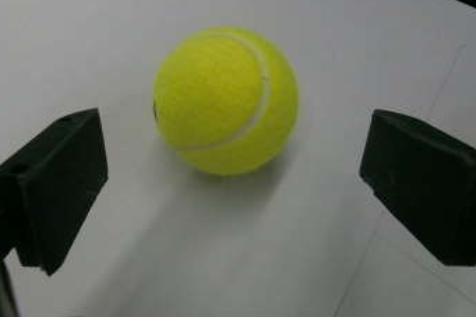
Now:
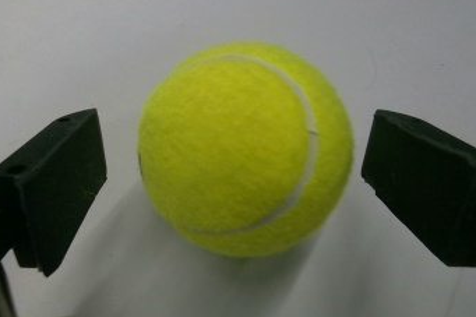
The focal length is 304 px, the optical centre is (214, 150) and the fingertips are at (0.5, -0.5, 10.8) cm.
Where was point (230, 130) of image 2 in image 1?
[213, 75]
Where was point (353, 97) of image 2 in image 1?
[314, 77]
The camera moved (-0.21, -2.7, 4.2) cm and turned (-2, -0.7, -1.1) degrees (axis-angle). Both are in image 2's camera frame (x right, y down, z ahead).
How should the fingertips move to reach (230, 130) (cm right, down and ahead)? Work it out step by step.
Same point in image 1: (213, 75)
Lens distortion: small
Without the rotation = (213, 75) rotated by (2, 0.7, 1.1) degrees = (218, 64)
Disparity in y = 64 - 130 = -66 px
Pixels from centre = 64 - 150 = -86 px
Depth = (focal length · move down - pixels from centre · move ahead) / disparity = (304 · (-2.7) - (-86) · 4.2) / (-66) = (-820.8 - (-361.2)) / (-66) = -459.6 / (-66) = 7.0 cm
Right of the camera = (x - centre x) · depth / focal length = (230 - 214) · 7.0 / 304 = 0.4 cm
Down from the camera = (y - centre y) · depth / focal length = (130 - 150) · 7.0 / 304 = -0.5 cm
From the fingertips = (right, down, depth) - fingertips = (0.4, -0.5, 7.0) - (0.5, -0.5, 10.8) = (-0.1, 0.0, -3.8) cm
If I closed now, would that point be between the fingertips? maybe
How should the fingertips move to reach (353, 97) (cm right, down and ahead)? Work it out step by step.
Same point in image 1: (314, 77)
Lens distortion: small
Without the rotation = (314, 77) rotated by (2, 0.7, 1.1) degrees = (321, 67)
Disparity in x = 321 - 353 = -32 px
Pixels from centre = 321 - 214 = 107 px
Depth = (focal length · move right - pixels from centre · move ahead) / disparity = (304 · (-0.21) - 107 · 4.2) / (-32) = (-63.84 - 449.4) / (-32) = -513.24 / (-32) = 16.0 cm
Right of the camera = (x - centre x) · depth / focal length = (353 - 214) · 16.0 / 304 = 7.3 cm
Down from the camera = (y - centre y) · depth / focal length = (97 - 150) · 16.0 / 304 = -2.8 cm
From the fingertips = (right, down, depth) - fingertips = (7.3, -2.8, 16.0) - (0.5, -0.5, 10.8) = (6.8, -2.3, 5.2) cm
If I closed now, would that point be between the fingertips? no
